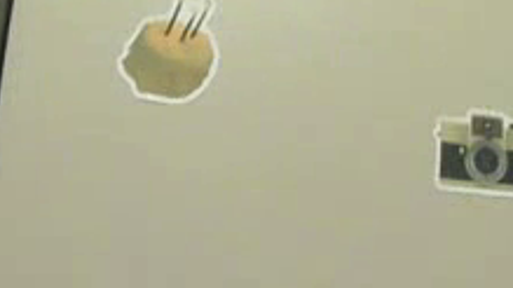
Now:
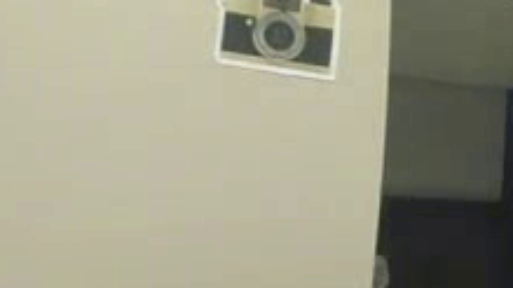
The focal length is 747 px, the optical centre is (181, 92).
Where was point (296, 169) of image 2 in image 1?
[506, 281]
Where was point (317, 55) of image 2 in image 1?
out of view
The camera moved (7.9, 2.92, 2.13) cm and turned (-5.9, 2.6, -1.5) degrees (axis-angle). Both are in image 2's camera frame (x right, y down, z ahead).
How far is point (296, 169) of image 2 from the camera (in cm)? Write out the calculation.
Same point in image 1: (506, 281)
Lens distortion: too large to triangulate
Estimated depth ≈ 28.3 cm
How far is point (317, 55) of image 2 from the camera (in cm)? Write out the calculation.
Same point in image 1: out of view, so can't triangulate
Estimated depth ≈ 29.0 cm
